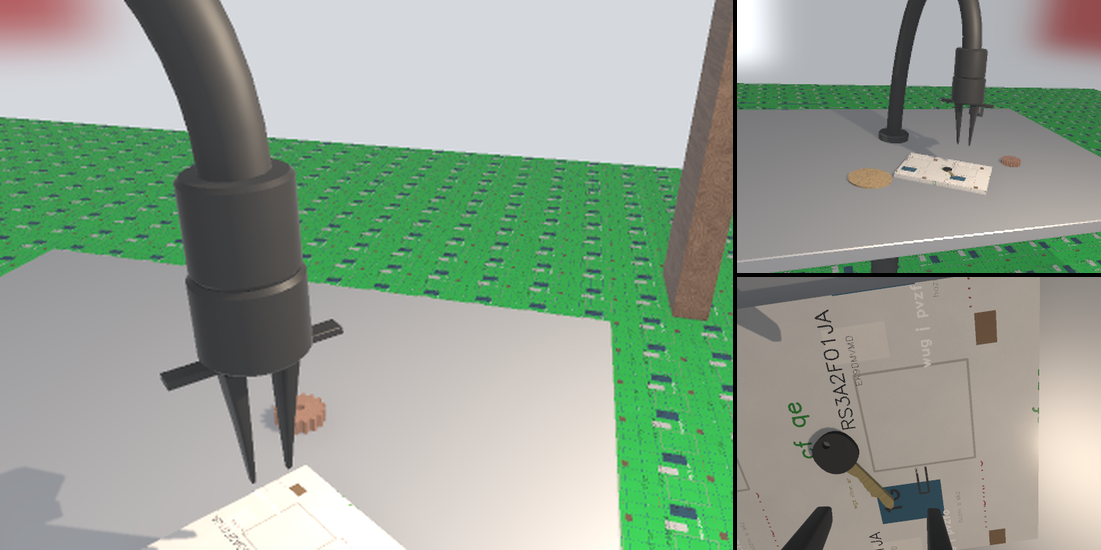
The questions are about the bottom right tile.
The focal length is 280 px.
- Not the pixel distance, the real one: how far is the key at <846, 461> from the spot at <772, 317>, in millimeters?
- The distance is about 74 mm.
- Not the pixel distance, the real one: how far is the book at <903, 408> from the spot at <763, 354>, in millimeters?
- The distance is about 68 mm.
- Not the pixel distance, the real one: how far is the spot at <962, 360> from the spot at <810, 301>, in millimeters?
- The distance is about 72 mm.
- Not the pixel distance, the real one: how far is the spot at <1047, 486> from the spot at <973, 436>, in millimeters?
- The distance is about 64 mm.
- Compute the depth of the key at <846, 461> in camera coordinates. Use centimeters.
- 14.0 cm, roughly.
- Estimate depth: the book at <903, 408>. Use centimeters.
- It's 13.5 cm away.
